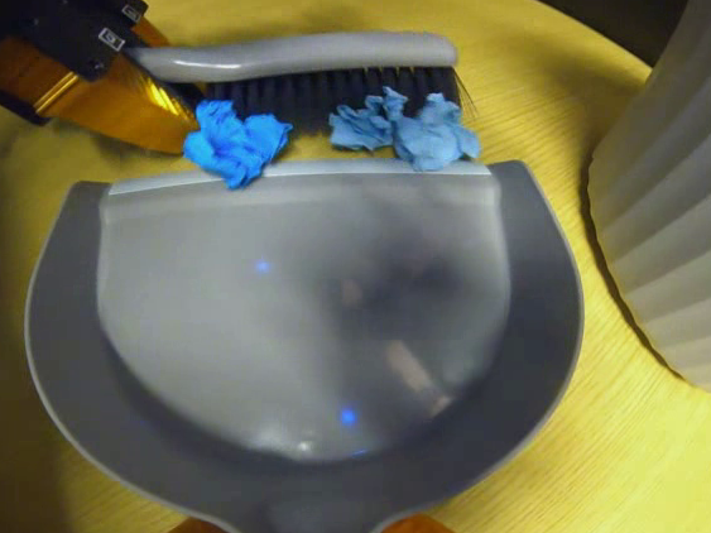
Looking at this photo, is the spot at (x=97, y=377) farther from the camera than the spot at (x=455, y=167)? no
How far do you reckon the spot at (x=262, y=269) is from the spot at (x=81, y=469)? approx. 0.137 metres
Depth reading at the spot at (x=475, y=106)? approx. 0.232 metres
